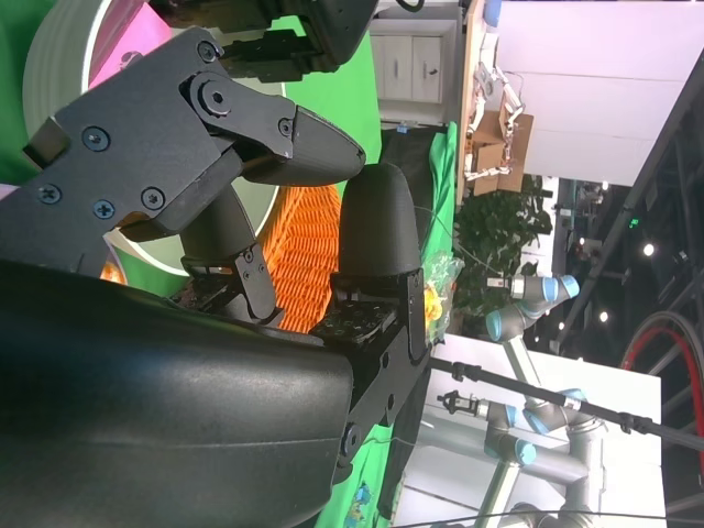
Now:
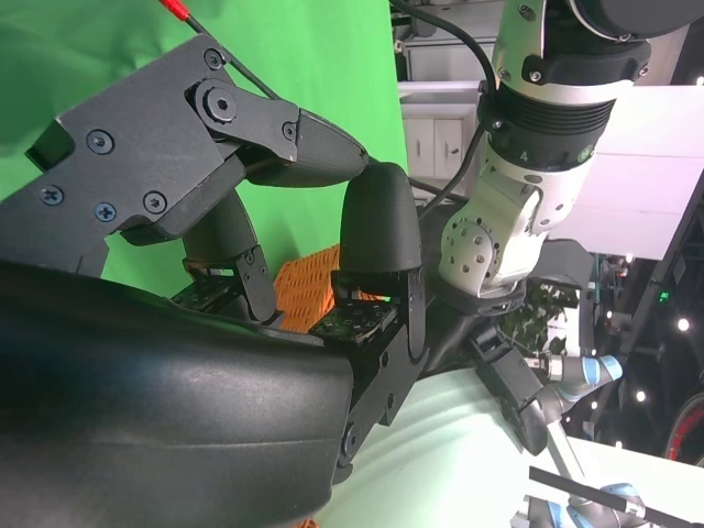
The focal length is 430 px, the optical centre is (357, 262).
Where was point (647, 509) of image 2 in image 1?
[583, 404]
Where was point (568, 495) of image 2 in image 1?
[523, 399]
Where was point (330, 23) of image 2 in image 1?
out of view
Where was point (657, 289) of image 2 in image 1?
[628, 216]
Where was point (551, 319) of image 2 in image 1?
[525, 245]
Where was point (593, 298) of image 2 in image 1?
[568, 225]
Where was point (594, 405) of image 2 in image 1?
[561, 326]
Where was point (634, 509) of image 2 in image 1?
[571, 403]
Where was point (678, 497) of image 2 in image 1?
[620, 399]
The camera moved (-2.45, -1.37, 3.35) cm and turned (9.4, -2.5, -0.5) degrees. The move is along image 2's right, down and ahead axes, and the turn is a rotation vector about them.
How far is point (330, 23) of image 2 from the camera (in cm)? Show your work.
Match in image 1: out of view, so can't triangulate
Estimated depth ~ 51.7 cm
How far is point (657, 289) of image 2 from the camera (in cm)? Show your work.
Match in image 1: (628, 216)
Lens distortion: small
Corrected for the turn = (628, 216) rotated by (-9.4, 2.5, 0.5) degrees = (654, 289)
Shift in x = 654 - 657 = -3 px, too small to triangulate
Estimated depth ~ 574.6 cm
